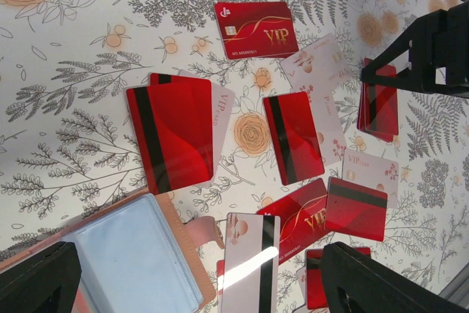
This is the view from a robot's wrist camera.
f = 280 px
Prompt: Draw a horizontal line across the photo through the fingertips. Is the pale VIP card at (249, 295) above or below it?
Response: below

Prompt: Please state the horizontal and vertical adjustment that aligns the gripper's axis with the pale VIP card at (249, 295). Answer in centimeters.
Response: right: 4.3 cm; down: 13.9 cm

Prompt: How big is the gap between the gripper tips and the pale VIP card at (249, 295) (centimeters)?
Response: 17.5 cm

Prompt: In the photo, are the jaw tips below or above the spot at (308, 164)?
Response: below

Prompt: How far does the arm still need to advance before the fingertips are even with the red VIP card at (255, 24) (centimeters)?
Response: 22.8 cm

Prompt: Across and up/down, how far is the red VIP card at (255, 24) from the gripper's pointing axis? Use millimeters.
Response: right: 52 mm; up: 72 mm

